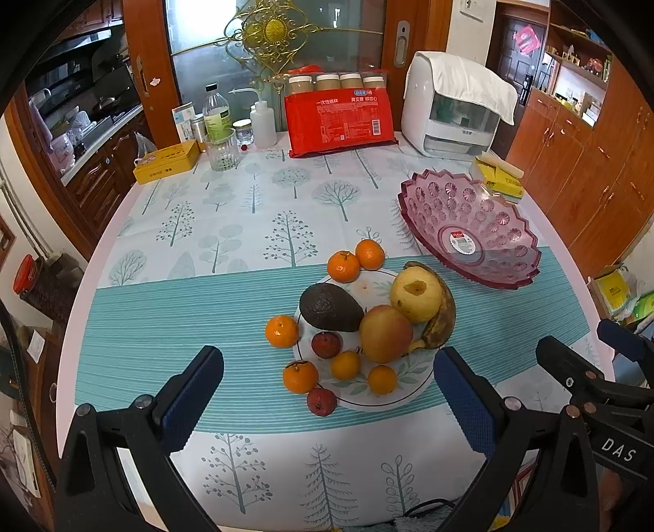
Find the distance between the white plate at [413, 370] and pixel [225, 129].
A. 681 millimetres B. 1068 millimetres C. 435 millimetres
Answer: A.
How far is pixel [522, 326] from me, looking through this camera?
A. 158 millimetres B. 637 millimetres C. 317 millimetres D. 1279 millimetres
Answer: C.
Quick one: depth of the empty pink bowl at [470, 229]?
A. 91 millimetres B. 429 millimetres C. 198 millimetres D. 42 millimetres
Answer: B.
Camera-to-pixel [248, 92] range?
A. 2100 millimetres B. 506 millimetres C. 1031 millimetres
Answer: B.
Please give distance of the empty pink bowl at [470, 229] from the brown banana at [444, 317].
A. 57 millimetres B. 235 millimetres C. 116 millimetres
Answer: B.
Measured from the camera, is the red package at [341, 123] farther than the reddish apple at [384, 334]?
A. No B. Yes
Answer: B.
